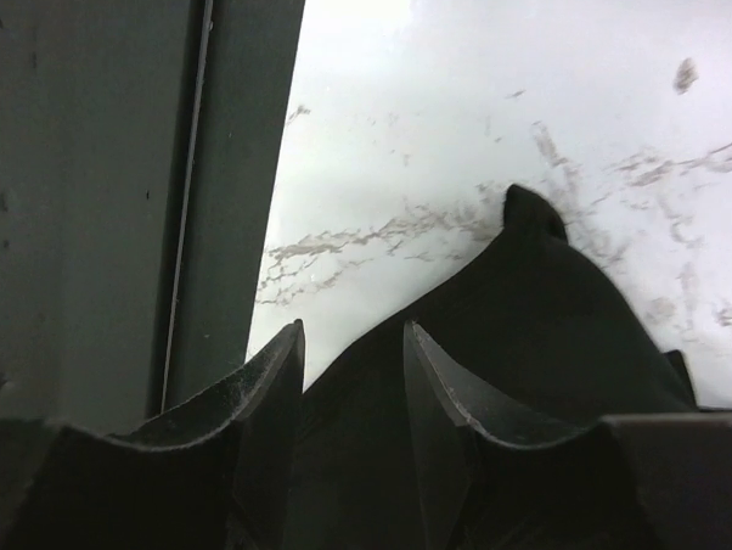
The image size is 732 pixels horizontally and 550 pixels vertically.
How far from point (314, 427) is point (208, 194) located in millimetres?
107

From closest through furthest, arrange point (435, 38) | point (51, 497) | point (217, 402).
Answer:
point (51, 497)
point (217, 402)
point (435, 38)

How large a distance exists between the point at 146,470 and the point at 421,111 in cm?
15.5

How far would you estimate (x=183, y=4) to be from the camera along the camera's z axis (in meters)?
0.155

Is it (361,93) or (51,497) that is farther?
(361,93)

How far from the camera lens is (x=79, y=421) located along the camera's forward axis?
0.200 m

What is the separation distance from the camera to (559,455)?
0.042 meters

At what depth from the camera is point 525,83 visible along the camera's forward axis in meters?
0.171

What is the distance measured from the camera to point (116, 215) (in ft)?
0.572

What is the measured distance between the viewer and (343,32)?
162 mm

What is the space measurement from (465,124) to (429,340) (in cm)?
8.6

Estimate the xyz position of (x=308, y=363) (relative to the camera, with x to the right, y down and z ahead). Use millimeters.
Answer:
(-24, 37, 201)

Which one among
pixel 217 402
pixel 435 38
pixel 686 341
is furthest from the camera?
pixel 686 341

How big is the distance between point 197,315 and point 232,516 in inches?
5.36

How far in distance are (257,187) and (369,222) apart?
4.4 cm

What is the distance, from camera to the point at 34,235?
173 mm

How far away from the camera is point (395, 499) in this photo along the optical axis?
21.7cm

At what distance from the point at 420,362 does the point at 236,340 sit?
10.7 cm

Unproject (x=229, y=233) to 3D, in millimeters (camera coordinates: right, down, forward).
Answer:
(-53, -16, 182)

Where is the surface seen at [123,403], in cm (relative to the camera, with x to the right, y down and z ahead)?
(-10.3, 5.4, 19.9)

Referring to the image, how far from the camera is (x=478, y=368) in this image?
19.4cm

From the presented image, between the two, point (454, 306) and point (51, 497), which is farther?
point (454, 306)

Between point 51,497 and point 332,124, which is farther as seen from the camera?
point 332,124
